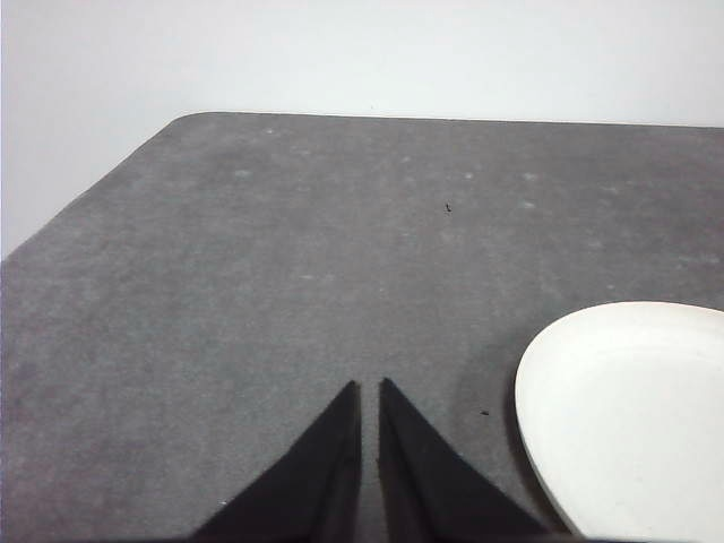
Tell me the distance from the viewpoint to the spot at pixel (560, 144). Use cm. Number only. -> 63.4
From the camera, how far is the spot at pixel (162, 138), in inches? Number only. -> 24.6
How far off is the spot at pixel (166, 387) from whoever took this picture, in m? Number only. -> 0.285
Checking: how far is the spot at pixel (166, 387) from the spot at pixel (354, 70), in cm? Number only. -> 52.8
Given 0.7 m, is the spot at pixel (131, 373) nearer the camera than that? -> Yep
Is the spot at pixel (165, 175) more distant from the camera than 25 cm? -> Yep
